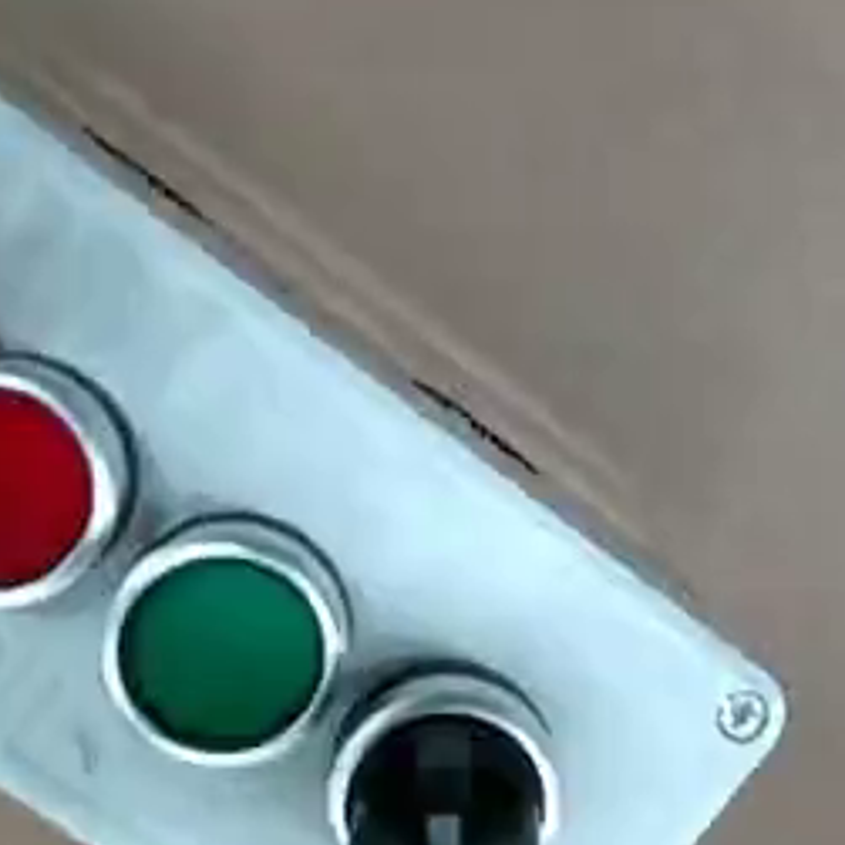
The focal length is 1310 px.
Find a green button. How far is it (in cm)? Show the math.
Position in the image: (223, 641)
Endpoints: (119, 656), (324, 656)
Apparent span = 324 - 119 = 205 px
Actual span ~ 2.4 cm
Distance = focal length * actual span / apparent span = 1310 * 2.4 / 205 = 15.3 cm
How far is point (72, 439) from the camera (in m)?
0.148
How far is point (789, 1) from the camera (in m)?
0.227
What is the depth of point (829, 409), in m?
0.238
